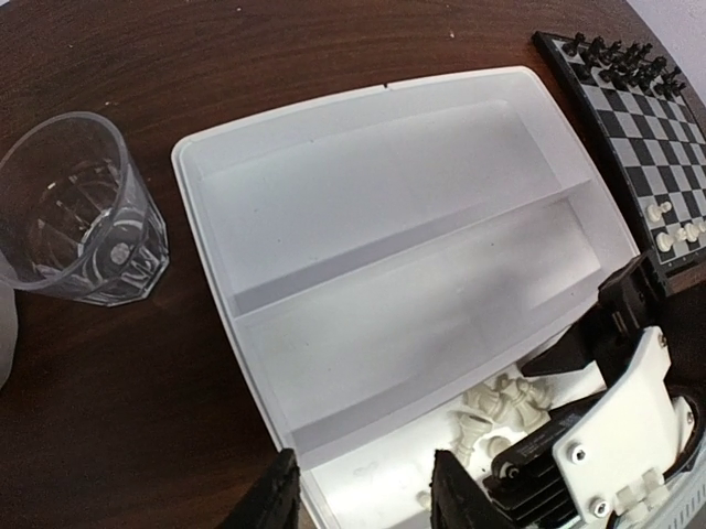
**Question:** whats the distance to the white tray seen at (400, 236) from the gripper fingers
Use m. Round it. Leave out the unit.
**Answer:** 0.16

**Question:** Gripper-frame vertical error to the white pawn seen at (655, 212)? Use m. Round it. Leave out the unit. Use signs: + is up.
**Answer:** +0.03

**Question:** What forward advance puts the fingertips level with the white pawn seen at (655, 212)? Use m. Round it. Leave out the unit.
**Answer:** 0.20

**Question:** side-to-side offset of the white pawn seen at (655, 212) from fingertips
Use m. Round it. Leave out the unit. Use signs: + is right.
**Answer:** +0.26

